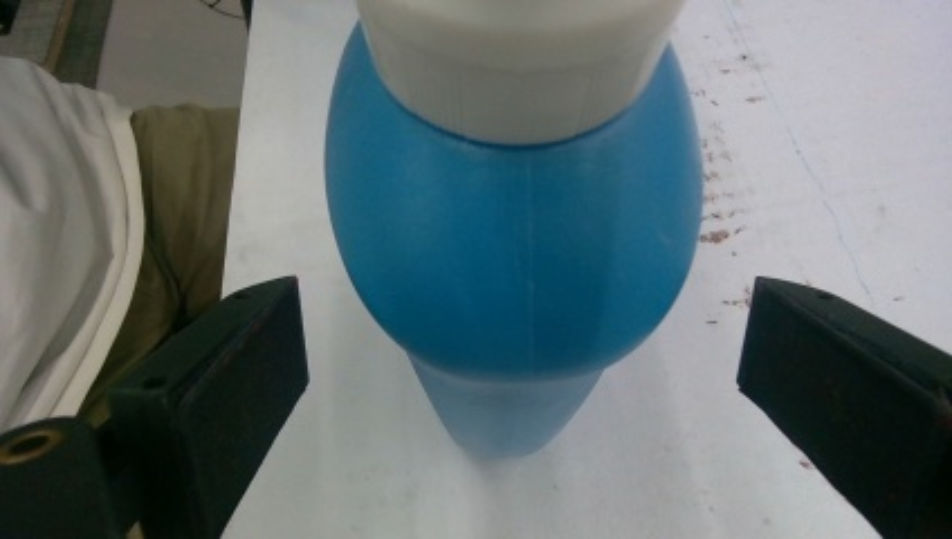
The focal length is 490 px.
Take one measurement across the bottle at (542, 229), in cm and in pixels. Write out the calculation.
Physical size ~ 4.5 cm
Opposite edges: (335, 229), (697, 229)
Size in pixels = 697 - 335 = 362 px
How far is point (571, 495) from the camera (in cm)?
19.5
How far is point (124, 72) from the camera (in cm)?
117.4
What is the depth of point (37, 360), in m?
0.282
